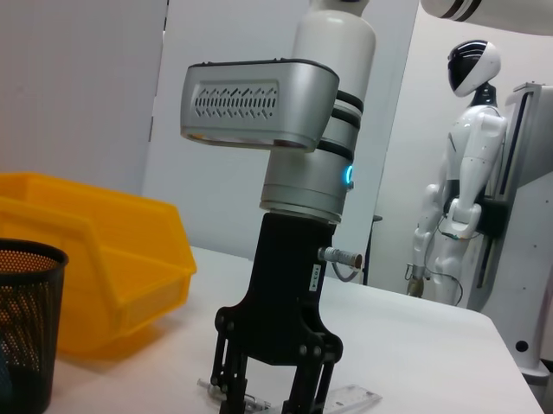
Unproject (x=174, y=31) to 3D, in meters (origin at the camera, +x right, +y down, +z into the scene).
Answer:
(-0.170, -0.293, 0.885)

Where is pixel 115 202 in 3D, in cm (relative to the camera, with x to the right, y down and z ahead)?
(-16.8, -0.5, 55.0)

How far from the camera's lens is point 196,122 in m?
0.332

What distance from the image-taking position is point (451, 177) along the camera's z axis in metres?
2.046

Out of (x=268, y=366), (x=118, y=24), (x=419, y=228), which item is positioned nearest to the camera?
(x=268, y=366)

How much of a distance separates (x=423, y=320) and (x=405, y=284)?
1.972 metres

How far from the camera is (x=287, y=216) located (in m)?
0.343

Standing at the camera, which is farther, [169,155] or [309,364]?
[169,155]

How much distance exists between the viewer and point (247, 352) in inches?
13.81

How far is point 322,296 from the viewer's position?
2.385ft

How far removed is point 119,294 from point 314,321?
0.543 ft

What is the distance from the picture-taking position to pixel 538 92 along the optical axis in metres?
1.870

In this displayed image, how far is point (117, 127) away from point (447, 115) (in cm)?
199.8

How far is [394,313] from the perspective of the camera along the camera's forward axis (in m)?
0.711

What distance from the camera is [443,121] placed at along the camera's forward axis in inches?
98.19

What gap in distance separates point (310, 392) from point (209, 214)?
0.603 metres

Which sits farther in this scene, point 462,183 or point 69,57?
point 462,183

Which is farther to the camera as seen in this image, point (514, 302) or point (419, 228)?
point (419, 228)

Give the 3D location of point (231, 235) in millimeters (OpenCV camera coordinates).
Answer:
(-78, 49, 905)

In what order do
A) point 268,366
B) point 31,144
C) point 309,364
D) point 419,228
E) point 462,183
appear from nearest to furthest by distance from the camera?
point 309,364 < point 268,366 < point 31,144 < point 462,183 < point 419,228

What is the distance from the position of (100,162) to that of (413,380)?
533 mm

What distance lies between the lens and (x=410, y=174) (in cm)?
254.7

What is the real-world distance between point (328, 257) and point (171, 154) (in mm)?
624
